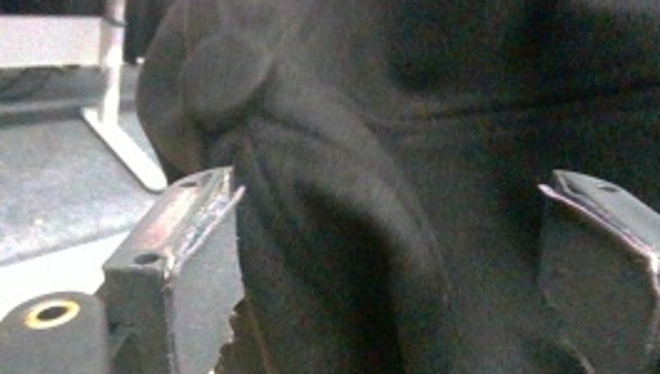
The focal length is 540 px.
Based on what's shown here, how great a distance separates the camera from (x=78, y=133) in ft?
6.258

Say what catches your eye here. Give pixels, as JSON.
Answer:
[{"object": "bulky cap", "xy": [561, 43]}]

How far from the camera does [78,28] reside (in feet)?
5.968

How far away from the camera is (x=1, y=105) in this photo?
6.233ft

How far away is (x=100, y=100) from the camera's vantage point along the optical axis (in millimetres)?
2023

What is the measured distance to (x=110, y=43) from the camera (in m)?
1.902

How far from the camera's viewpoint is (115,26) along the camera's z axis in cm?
188.0
